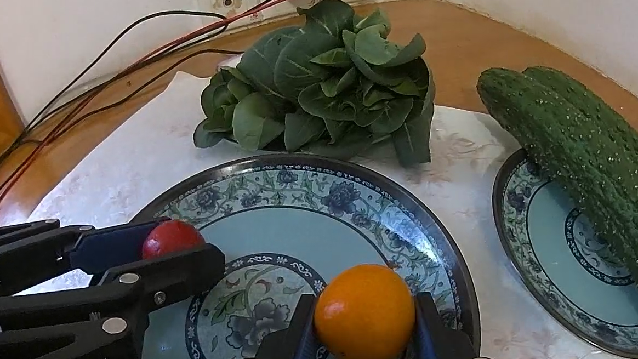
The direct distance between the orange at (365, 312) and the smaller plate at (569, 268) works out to 11.1 cm.
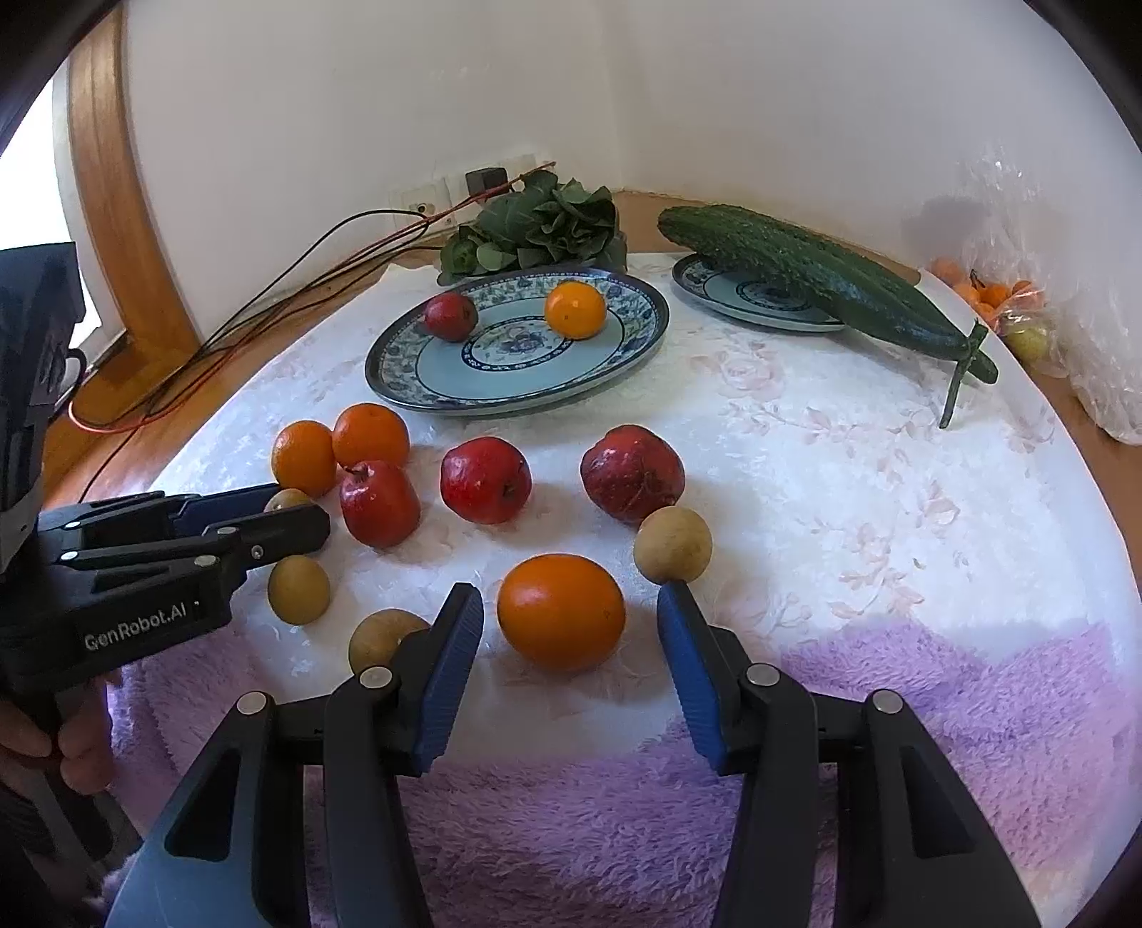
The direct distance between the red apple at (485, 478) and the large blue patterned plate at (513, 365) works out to 10.6 cm.
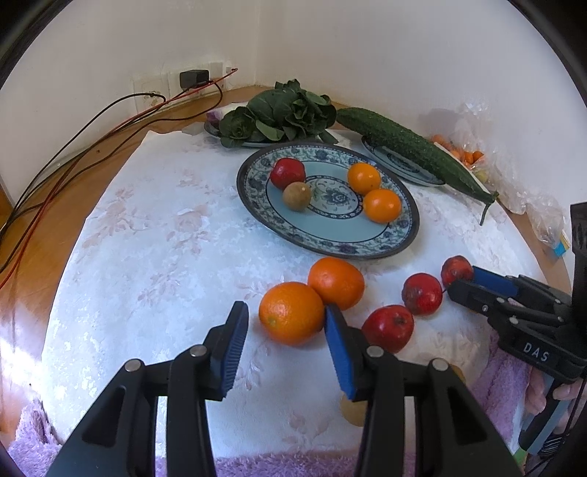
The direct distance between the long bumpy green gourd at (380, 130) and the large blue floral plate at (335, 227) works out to 20.4 cm.
